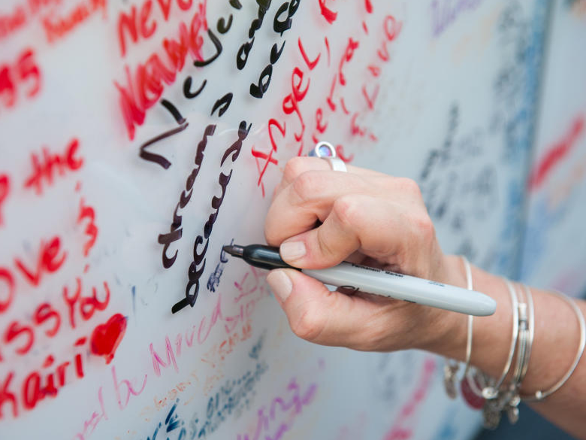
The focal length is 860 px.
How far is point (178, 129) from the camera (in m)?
0.332
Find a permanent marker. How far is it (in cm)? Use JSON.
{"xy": [376, 281], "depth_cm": 35.0}
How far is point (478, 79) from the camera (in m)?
0.513
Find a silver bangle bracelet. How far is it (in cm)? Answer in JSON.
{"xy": [514, 338], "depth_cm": 43.8}
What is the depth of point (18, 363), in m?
0.306
